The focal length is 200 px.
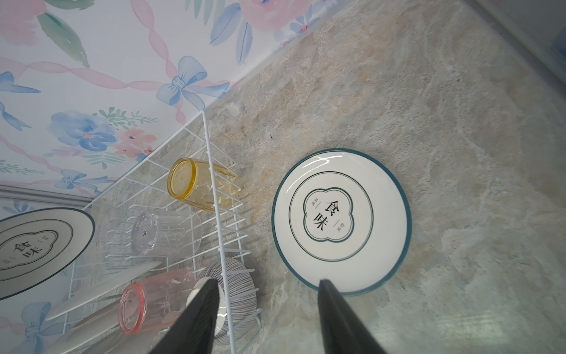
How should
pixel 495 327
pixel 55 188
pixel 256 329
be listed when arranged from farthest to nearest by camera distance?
pixel 55 188 > pixel 256 329 > pixel 495 327

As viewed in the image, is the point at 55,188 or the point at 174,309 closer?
the point at 174,309

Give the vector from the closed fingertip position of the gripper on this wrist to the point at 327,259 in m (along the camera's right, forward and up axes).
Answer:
(0.082, 0.172, -0.054)

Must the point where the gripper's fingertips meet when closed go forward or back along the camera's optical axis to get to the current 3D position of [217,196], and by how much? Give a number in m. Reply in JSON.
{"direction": "forward", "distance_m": 0.159}

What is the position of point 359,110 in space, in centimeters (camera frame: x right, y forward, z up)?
(13.8, 29.9, 9.3)

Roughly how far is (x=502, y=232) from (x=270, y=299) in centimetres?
28.1

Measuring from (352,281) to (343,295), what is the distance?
0.018m

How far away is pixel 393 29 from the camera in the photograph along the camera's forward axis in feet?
0.986

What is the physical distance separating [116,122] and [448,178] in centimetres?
68.8

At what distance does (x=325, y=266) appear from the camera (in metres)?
0.263

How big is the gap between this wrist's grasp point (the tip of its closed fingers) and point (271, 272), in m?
0.236

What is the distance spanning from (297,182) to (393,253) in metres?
0.151

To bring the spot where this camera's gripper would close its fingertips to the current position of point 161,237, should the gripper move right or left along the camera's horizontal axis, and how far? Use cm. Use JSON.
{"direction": "left", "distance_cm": 17.1}

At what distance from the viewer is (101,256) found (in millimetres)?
629

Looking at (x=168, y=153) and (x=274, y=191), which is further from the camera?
(x=168, y=153)

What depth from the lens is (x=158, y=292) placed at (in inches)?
12.13

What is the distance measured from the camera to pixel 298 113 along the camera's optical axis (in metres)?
0.356

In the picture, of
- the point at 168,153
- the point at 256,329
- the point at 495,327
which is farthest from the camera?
the point at 168,153

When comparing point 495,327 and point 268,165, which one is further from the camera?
point 268,165

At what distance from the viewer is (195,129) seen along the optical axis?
0.515m

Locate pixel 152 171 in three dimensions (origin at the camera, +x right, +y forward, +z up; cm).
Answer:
(-33.8, 58.3, 1.5)

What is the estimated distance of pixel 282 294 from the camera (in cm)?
29.5

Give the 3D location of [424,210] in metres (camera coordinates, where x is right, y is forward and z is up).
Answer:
(0.182, 0.230, -0.037)

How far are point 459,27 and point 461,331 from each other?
33.2 cm

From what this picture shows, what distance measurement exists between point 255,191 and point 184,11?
32.7cm

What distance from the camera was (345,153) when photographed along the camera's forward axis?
11.05 inches

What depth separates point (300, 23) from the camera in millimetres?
409
